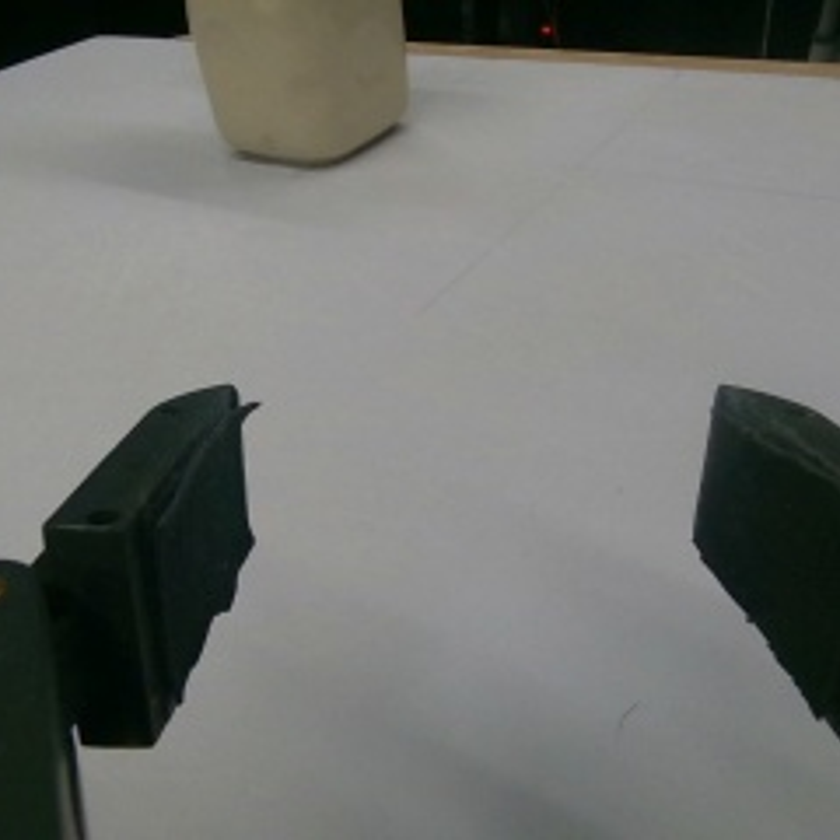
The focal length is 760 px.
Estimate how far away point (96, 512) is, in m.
0.072
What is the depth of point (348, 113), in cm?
34.8
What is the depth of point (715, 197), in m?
0.292
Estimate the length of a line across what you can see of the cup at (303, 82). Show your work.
Physical size ≈ 9.7 cm
Opposite edges: (204, 82), (407, 82)
Apparent size = 407 − 204 = 203 px
